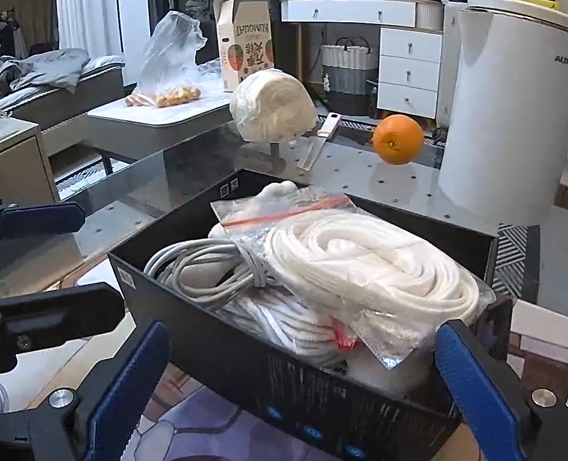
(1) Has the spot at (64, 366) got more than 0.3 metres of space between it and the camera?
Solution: No
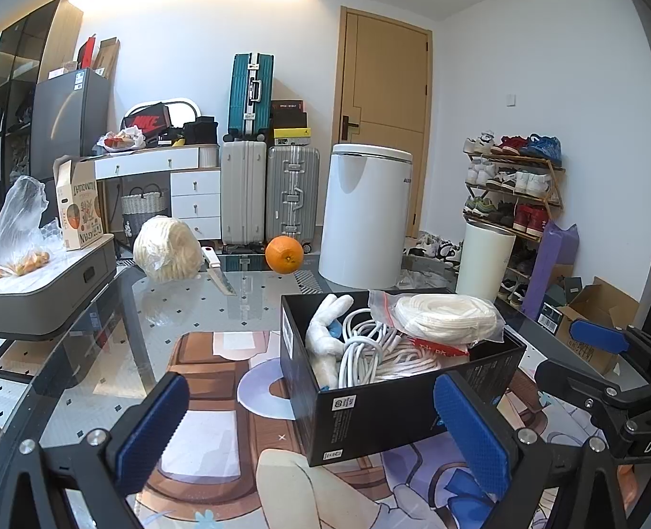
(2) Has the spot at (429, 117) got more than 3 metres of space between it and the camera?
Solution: No
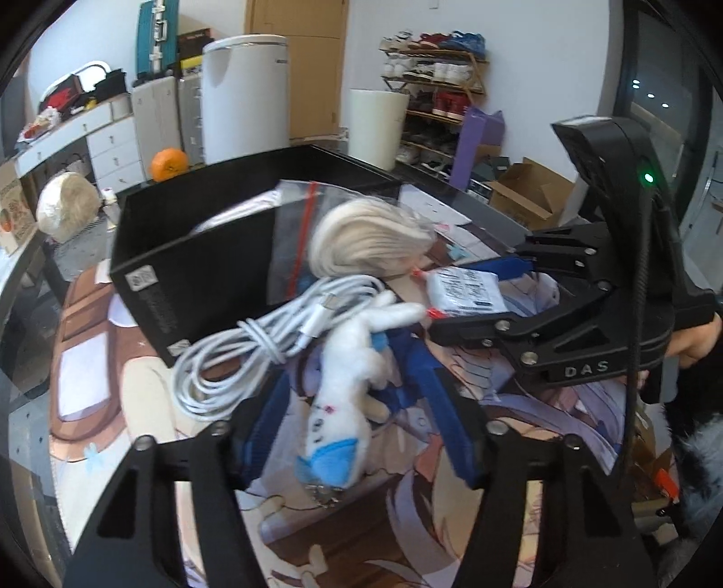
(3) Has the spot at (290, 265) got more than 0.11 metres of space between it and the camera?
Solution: Yes
